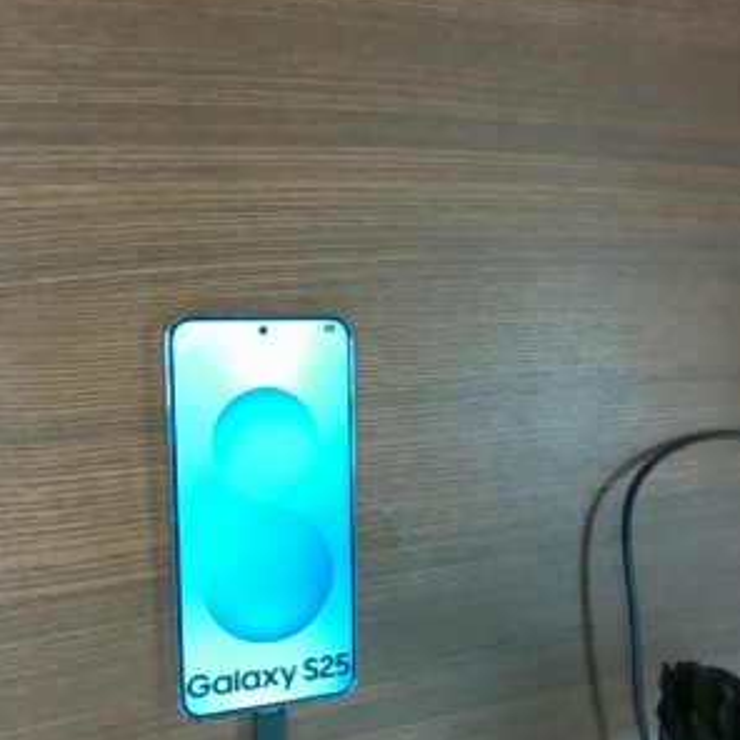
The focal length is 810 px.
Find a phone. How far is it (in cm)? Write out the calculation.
Location: (256, 368)
Edges: (259, 318), (262, 705)
Span in the image = √((262 − 259)² + (705 − 318)²) = 387 px
Actual span ≈ 14.4 cm
Depth = focal length × actual span / span in the image = 810 × 14.4 / 387 = 30.1 cm
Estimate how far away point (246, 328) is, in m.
0.292
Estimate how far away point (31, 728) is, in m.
0.282
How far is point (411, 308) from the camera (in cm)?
32.5
